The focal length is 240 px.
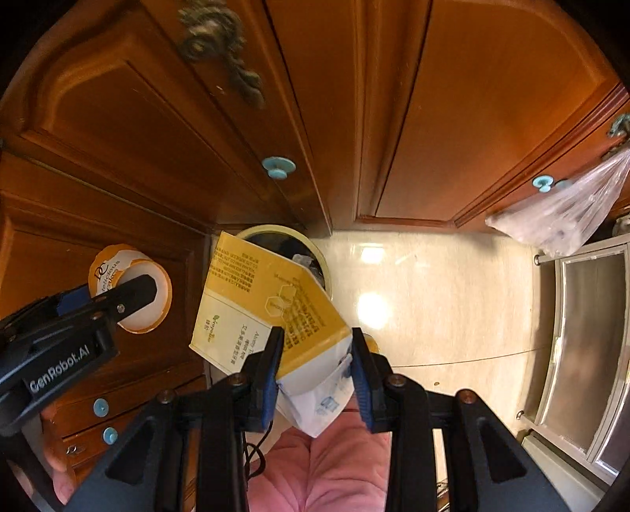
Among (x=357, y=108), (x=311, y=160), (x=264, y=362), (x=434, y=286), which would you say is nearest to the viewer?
(x=264, y=362)

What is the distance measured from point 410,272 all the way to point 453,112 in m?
0.51

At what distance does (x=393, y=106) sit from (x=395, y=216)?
0.33 m

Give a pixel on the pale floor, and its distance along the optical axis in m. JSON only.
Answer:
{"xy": [433, 284], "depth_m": 0.610}

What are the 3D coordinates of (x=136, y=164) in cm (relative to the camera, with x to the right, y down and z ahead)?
(-22.7, -13.4, 22.0)

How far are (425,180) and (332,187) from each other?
5.35 inches

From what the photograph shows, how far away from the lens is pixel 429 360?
597mm

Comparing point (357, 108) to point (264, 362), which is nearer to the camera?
point (264, 362)

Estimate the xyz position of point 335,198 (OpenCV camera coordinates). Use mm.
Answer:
(33, -119, 384)

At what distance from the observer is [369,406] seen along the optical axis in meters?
0.07

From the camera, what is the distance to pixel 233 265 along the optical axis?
5.77 inches

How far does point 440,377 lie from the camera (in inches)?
23.12

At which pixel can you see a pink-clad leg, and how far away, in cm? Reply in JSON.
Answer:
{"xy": [327, 469], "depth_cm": 30.4}

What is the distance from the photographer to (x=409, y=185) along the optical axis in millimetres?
322

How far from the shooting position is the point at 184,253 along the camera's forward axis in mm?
562

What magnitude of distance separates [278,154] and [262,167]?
0.139ft

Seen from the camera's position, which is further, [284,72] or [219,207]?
[219,207]

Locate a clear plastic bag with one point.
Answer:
(567, 209)

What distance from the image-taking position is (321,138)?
213mm

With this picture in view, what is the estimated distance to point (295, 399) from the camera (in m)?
0.09

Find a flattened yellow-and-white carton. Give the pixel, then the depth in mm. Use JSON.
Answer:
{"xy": [268, 307], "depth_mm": 139}
